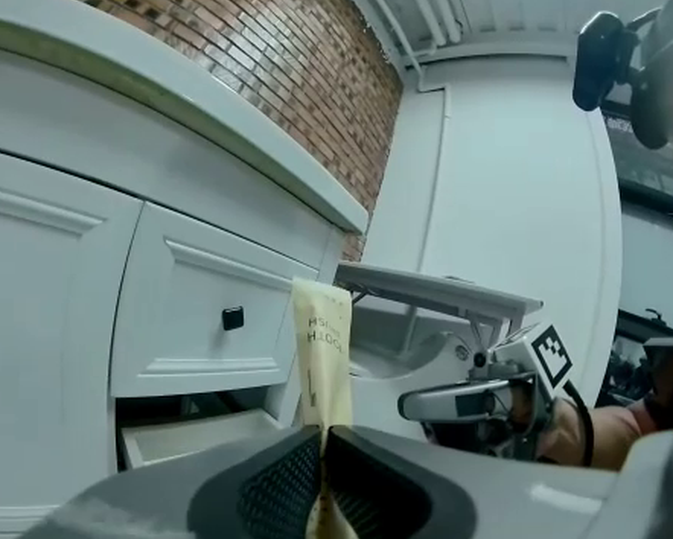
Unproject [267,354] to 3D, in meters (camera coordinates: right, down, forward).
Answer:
(-0.114, 0.139, 0.351)

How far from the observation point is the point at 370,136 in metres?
1.335

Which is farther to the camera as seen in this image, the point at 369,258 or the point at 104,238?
the point at 369,258

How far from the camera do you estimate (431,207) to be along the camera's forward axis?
1.266m

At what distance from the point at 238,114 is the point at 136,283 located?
21.6 centimetres

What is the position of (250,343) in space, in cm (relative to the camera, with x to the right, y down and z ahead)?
(-13.1, 11.1, 32.2)

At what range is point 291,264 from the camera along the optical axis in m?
0.367

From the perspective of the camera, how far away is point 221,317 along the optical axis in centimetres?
27.0

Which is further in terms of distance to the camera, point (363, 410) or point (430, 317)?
point (430, 317)

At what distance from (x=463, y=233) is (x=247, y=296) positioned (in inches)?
46.05

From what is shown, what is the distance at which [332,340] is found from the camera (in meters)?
0.111

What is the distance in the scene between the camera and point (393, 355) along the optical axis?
37.78 inches

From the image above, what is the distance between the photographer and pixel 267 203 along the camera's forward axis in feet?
1.042

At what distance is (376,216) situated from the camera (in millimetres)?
1424

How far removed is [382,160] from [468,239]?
0.748 metres

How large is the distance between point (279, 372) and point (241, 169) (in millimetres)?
330

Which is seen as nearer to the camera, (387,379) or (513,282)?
(387,379)
